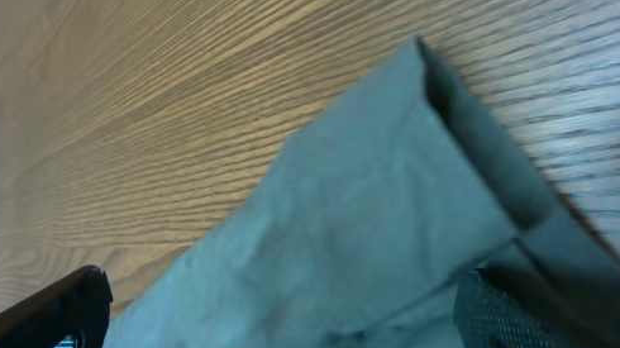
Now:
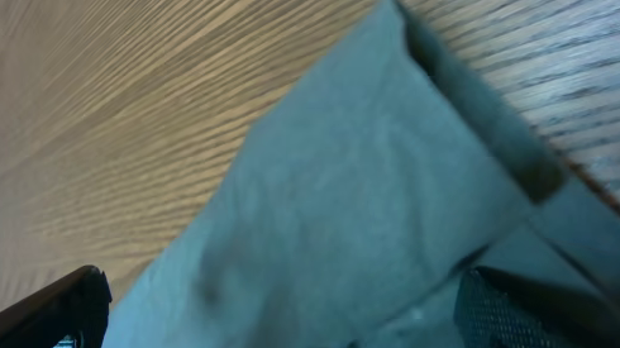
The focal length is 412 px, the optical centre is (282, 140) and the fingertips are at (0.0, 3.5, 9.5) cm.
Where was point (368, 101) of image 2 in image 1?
[389, 135]
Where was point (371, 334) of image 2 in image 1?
[377, 326]
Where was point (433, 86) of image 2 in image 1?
[444, 127]
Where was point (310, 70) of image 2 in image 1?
[341, 97]
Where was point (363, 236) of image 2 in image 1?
[378, 243]
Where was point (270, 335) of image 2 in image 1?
[296, 319]
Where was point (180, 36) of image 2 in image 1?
[222, 46]
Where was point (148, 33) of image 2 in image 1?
[192, 40]
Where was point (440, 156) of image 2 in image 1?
[446, 185]
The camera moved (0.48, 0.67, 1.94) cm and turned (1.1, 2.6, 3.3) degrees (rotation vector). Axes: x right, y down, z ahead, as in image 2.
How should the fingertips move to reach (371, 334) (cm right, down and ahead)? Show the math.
In image 1: (377, 326)
Lens distortion: small
Corrected for the turn = (377, 326) rotated by (-1.1, -2.6, -3.3) degrees = (369, 328)
Shift in y = 328 - 334 = -6 px, too small to triangulate
Depth by eye ≈ 11.7 cm
Right of the camera = (x - centre x) × depth / focal length = (371 - 282) × 11.7 / 412 = 2.5 cm
Down from the camera = (y - centre y) × depth / focal length = (334 - 140) × 11.7 / 412 = 5.5 cm
From the fingertips = (right, down, depth) - fingertips = (2.5, 5.5, 11.7) - (0.0, 3.5, 9.5) = (2.5, 2.0, 2.2) cm
If I closed now, would that point be between the fingertips? no
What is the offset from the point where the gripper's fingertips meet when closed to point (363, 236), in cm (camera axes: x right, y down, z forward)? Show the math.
In image 1: (378, 243)
Lens distortion: small
Corrected for the turn = (378, 243) rotated by (-1.1, -2.6, -3.3) degrees = (365, 245)
Shift in y = 245 - 236 = 9 px, too small to triangulate
Depth by eye ≈ 11.6 cm
Right of the camera = (x - centre x) × depth / focal length = (363 - 282) × 11.6 / 412 = 2.3 cm
Down from the camera = (y - centre y) × depth / focal length = (236 - 140) × 11.6 / 412 = 2.7 cm
From the fingertips = (right, down, depth) - fingertips = (2.3, 2.7, 11.6) - (0.0, 3.5, 9.5) = (2.3, -0.8, 2.1) cm
If I closed now, would that point be between the fingertips? no
